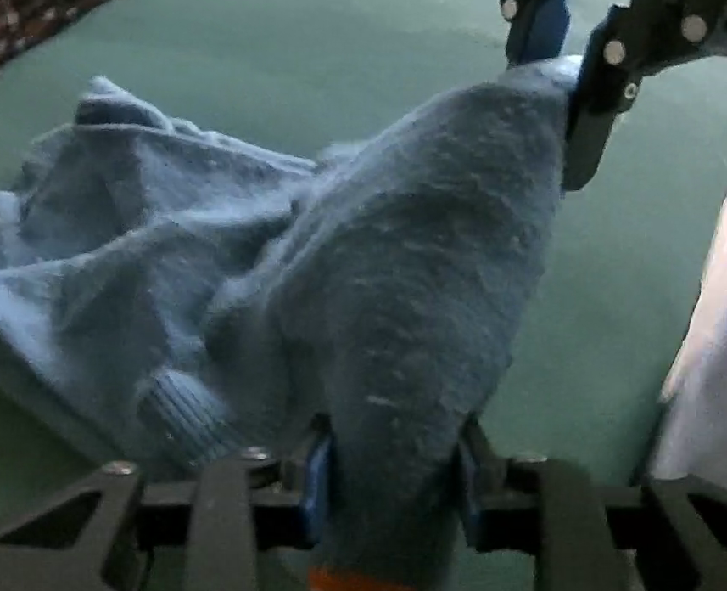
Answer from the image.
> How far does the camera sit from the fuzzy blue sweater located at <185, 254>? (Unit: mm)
285 millimetres or so.
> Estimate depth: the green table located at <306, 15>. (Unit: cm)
The camera is 43.8 centimetres from the green table located at <306, 15>.
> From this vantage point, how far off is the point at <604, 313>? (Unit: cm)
Close to 26.2 centimetres.
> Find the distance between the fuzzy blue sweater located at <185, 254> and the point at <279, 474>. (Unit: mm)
approx 197 millimetres
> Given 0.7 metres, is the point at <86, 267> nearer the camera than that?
Yes.
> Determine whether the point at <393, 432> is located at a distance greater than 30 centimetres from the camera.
No.
